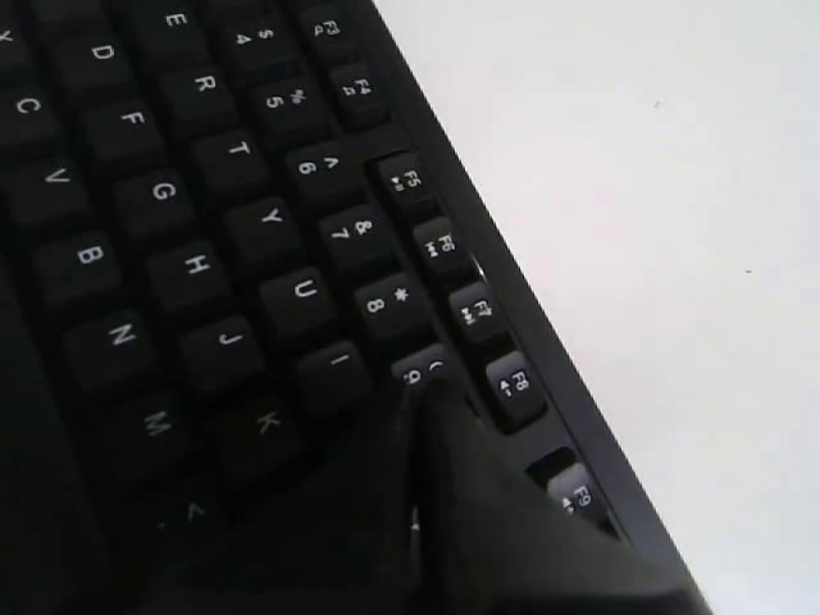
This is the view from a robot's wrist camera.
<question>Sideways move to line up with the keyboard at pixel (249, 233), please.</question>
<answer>3.8 centimeters to the left</answer>
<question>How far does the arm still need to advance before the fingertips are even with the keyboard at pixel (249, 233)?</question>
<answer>~3.9 centimeters</answer>
